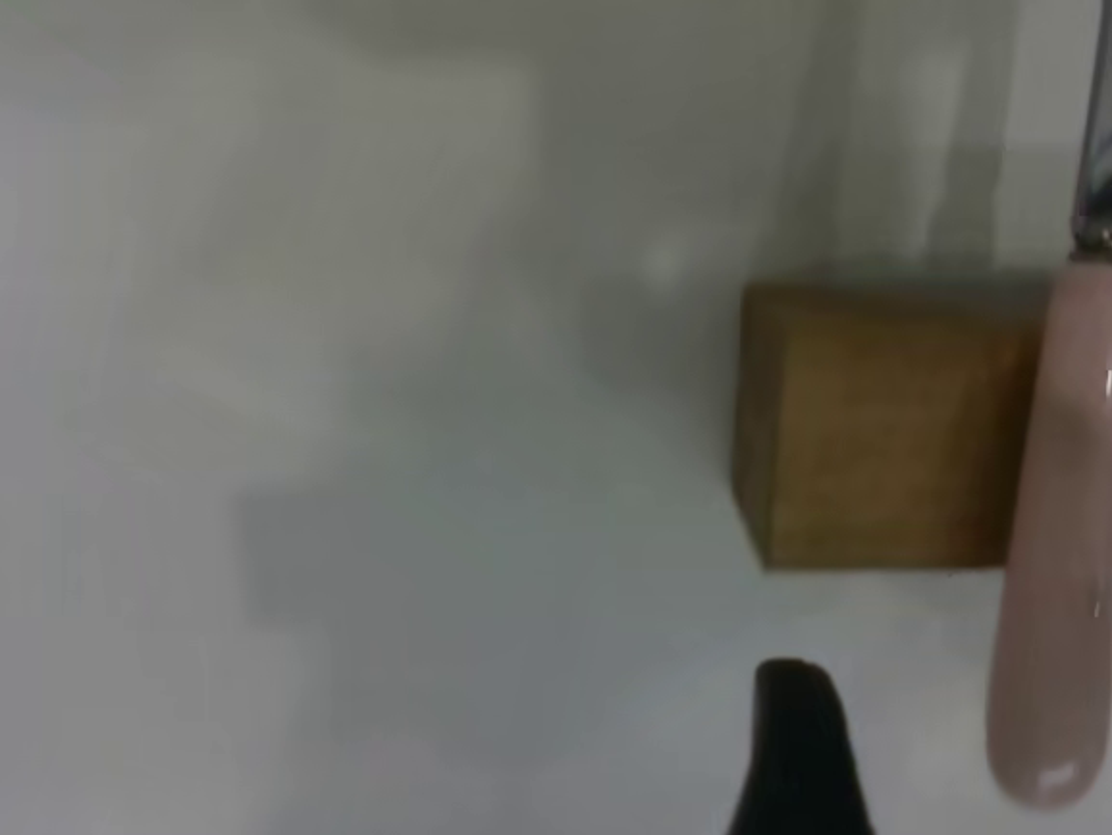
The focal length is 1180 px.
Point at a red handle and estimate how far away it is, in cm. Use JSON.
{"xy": [1051, 683], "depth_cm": 13.2}
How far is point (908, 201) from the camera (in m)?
0.172
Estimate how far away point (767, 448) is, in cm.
14.8
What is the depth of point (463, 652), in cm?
19.0
